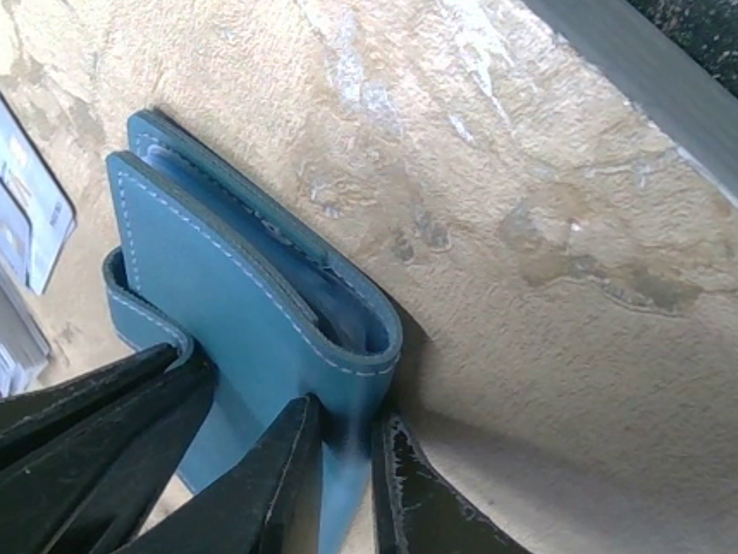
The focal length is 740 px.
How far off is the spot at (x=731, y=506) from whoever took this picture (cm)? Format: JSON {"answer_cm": 10.0}
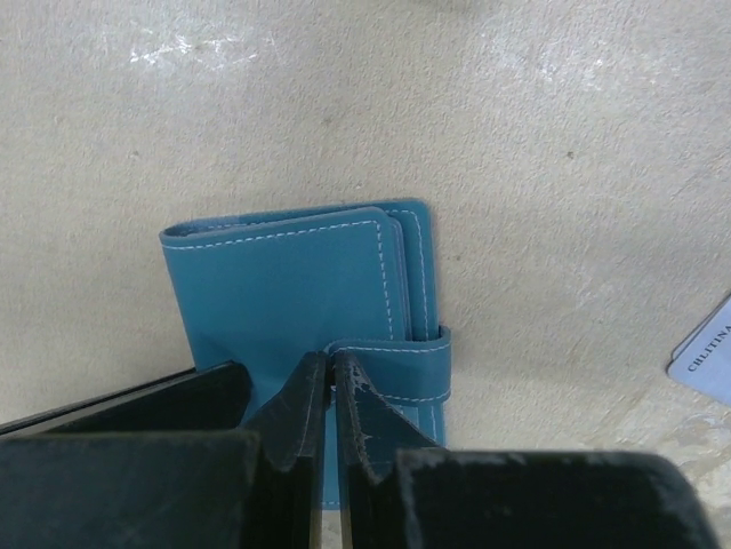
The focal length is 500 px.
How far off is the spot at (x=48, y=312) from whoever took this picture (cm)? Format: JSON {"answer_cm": 17.4}
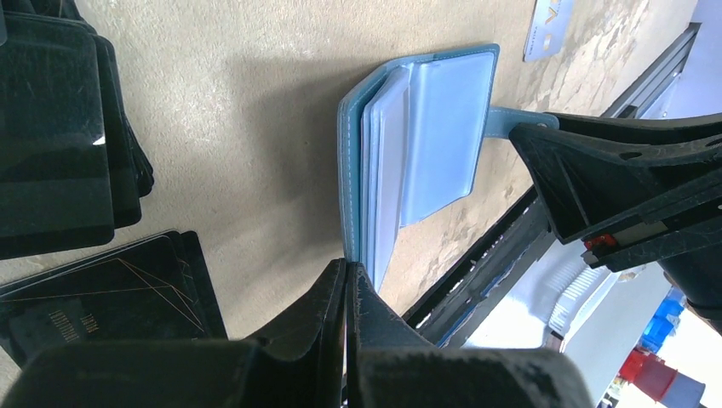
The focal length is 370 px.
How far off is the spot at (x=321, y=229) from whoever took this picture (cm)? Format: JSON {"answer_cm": 19.0}
